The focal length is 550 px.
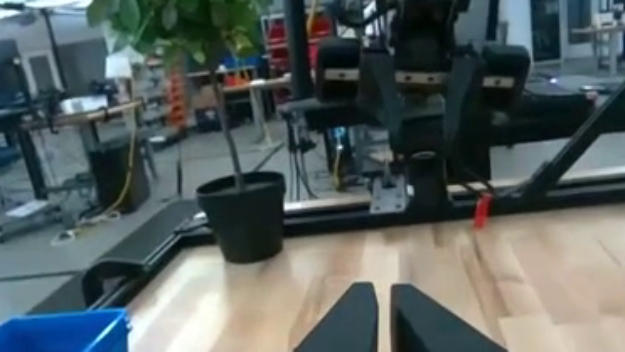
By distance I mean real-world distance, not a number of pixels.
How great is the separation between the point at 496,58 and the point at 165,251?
0.50 m

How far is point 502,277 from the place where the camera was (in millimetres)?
550

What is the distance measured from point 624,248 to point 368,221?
1.050 feet

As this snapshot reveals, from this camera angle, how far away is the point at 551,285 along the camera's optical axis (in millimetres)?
515

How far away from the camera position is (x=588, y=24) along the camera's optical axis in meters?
4.33

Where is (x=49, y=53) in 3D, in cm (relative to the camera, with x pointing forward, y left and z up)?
(450.6, 210.2, 97.8)

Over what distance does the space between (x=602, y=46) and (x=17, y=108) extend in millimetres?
4600

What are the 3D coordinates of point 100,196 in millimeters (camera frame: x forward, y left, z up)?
(3883, 1487, -149)

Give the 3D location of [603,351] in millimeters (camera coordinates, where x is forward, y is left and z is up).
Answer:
(406, -227, -137)

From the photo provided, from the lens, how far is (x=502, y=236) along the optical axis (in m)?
0.64

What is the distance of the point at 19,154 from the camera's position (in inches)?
175.81

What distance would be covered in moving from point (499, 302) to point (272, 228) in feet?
1.03

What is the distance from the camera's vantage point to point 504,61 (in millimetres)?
498

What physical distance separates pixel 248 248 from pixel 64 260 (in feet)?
8.32

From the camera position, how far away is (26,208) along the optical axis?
3844 millimetres

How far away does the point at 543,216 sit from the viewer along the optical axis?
70.3cm

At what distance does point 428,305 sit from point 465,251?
1.840 feet

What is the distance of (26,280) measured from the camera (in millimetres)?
2730
